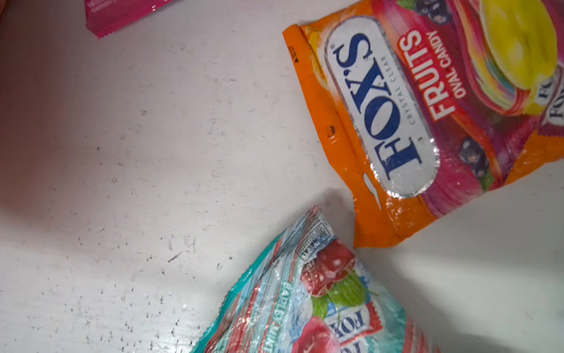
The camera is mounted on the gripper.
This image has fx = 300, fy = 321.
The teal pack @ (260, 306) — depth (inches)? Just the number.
6.5

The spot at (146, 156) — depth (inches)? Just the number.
8.7

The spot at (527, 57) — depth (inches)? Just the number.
5.3

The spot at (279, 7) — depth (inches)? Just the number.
8.2

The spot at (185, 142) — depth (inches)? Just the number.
8.5

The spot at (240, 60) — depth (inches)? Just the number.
8.3

